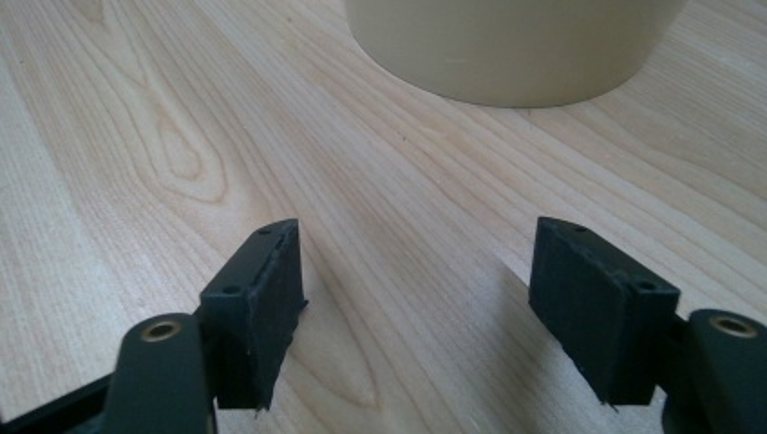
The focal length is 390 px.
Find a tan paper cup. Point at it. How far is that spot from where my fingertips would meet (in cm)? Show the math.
Where the fingertips would meet: at (413, 239), depth ≈ 11.2 cm
Tan paper cup: at (507, 53), depth ≈ 12.6 cm
Ahead = object depth − fingertip depth = 12.6 − 11.2 = 1.4 cm
Right of the fingertips ≈ 3.1 cm
Down from the fingertips ≈ -5.9 cm
Distance = √(ahead² + right² + down²) = √(1.4² + 3.1² + (-5.9)²) = 6.8 cm
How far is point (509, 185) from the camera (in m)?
0.125
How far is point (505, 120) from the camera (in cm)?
13.9
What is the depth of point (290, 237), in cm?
8.1
